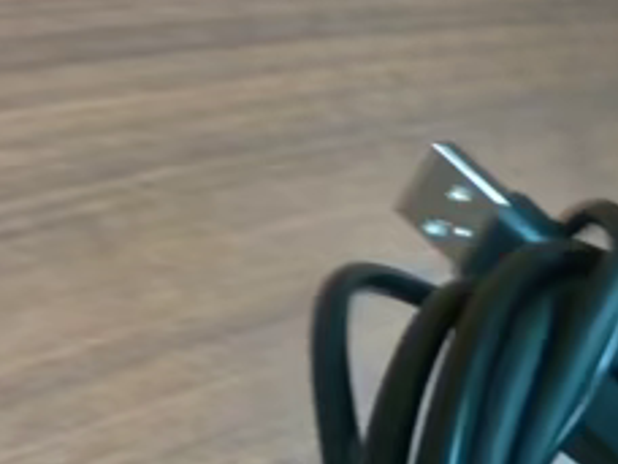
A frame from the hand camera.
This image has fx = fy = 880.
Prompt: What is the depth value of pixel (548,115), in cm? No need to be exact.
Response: 37

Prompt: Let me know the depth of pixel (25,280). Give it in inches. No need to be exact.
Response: 11

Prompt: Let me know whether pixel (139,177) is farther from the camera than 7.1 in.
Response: yes

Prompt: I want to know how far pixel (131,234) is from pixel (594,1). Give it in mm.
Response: 255

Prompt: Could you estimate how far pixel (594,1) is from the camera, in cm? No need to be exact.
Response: 41

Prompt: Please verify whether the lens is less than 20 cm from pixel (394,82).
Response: no

